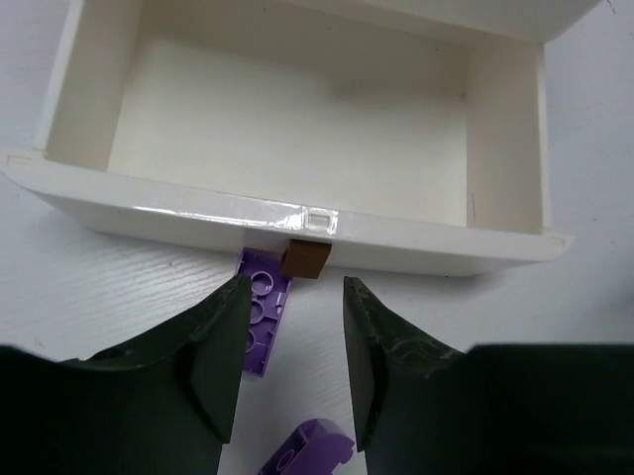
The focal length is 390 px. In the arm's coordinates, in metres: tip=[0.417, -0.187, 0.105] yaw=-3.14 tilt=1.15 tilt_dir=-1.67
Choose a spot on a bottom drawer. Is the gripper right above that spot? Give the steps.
Bottom drawer: at (297, 148)
Going straight down, the gripper lands at: (273, 301)
Gap right in the picture ≈ 0.015 m
Gap up in the picture ≈ 0.101 m
Picture right, in the arm's axes = (cos(yaw), sin(yaw)) = (cos(-3.14), sin(-3.14)) = (-1.000, -0.002)
Picture up, in the arm's axes = (-sin(yaw), cos(yaw)) = (0.002, -1.000)
Move = gap right × picture right + gap up × picture up = 0.015 × (-1.000, -0.002) + 0.101 × (0.002, -1.000) = (-0.015, -0.101) m
Goal = tip + move = (0.417, -0.187) + (-0.015, -0.101) = (0.402, -0.288) m
Distance to move = √((-0.015)² + (-0.101)²) = 0.102 m
Lined up (within 0.02 m)? 0.102 ≥ 0.02, so no
